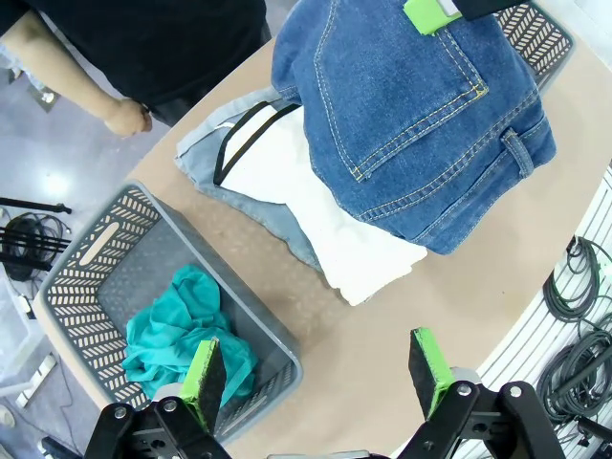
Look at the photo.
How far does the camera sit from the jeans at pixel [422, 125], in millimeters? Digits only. 220
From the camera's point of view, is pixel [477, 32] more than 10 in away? No.
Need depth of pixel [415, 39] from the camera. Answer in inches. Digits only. 7.4
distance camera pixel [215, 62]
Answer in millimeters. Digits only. 622
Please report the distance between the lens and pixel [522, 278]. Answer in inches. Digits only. 17.8
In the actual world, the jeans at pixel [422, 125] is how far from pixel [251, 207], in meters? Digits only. 0.293
